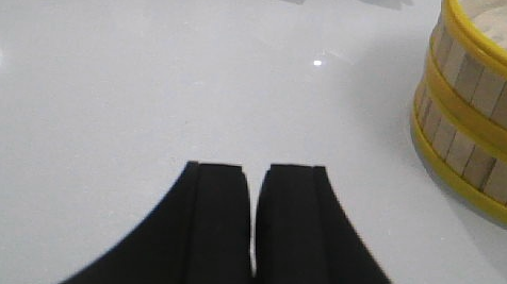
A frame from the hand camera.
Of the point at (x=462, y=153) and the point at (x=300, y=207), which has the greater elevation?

the point at (x=300, y=207)

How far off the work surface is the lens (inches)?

approximately 12.6 inches

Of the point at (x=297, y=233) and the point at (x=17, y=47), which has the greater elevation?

the point at (x=297, y=233)

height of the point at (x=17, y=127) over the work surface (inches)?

approximately 0.0 inches

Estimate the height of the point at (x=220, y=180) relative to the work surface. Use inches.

approximately 9.3 inches

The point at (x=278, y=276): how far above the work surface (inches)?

approximately 9.7 inches

